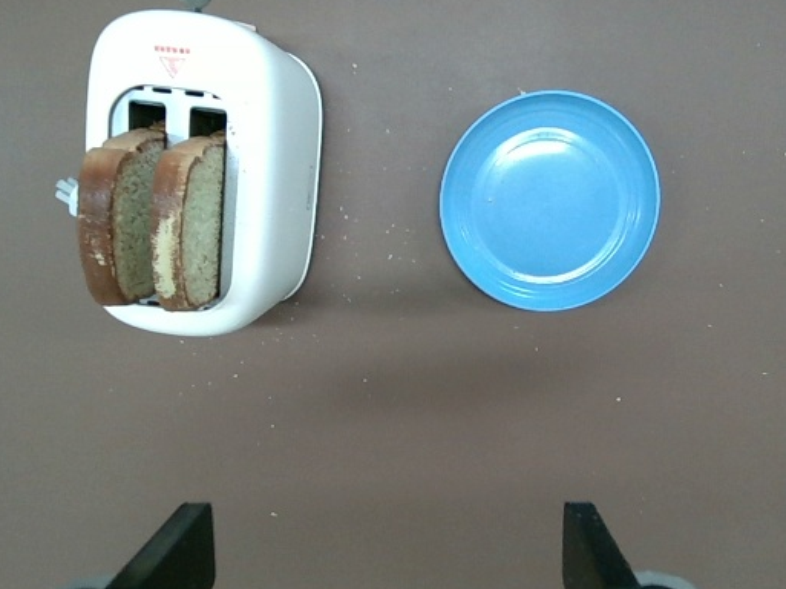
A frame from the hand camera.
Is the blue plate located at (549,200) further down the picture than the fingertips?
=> no
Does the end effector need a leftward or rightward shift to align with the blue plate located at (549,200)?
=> right
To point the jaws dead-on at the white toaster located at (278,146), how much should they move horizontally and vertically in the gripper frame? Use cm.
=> 9.4 to the left; 14.0 up
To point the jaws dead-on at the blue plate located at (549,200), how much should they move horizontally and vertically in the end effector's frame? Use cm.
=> 12.2 to the right; 11.2 up
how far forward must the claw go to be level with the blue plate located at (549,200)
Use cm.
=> 40.0
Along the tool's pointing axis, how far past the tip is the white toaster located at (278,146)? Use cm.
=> 26.0
